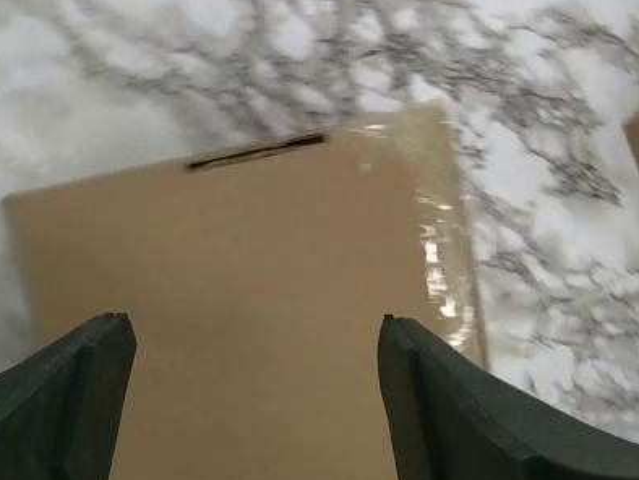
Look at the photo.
Prompt: Depth to the spot at [34, 415], please. Tell me briefly.
Response: 0.093 m from the camera.

Prompt: Which one is more distant from the lens: the spot at [579, 88] or the spot at [44, 75]? Tell me briefly.
Response: The spot at [579, 88], I'd say.

Prompt: is the spot at [52, 422] behind the spot at [107, 18] depth-wise
Response: No

Prompt: does the camera sit more than 0.2 m from the spot at [401, 137]
Response: Yes

Prompt: please estimate depth for the spot at [10, 90]
Answer in a sentence.
Response: That's 0.254 m.

